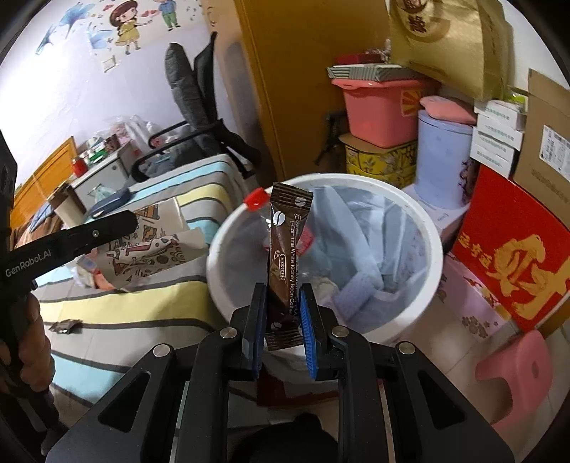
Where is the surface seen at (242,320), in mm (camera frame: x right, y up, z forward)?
(-16, -36, 87)

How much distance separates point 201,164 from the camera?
450 mm

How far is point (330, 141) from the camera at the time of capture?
68.1 cm

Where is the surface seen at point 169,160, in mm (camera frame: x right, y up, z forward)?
(-418, 288, 723)

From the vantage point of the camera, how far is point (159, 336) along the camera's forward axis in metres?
0.17

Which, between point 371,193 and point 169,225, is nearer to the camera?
point 169,225

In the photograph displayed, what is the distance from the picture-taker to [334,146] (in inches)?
27.27

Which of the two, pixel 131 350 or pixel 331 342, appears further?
pixel 131 350

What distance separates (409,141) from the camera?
540 mm

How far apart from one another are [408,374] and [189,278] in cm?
21.2

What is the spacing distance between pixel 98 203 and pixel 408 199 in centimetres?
65.9

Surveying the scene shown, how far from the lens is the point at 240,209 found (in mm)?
275

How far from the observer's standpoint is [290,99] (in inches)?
22.27

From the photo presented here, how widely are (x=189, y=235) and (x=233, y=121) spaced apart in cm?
123.3

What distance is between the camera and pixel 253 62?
474 millimetres

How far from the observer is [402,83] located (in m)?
0.40

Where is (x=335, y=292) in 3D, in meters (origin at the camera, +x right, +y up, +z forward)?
(0.079, -0.079, 0.297)

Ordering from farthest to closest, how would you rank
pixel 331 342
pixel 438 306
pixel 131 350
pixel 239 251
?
pixel 438 306 > pixel 239 251 > pixel 131 350 > pixel 331 342

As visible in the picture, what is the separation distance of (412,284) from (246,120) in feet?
2.80

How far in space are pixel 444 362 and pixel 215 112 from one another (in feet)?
3.37

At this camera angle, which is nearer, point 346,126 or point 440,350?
point 440,350

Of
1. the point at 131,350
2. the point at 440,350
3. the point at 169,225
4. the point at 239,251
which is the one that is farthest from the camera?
the point at 440,350

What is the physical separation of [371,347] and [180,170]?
51.8 centimetres
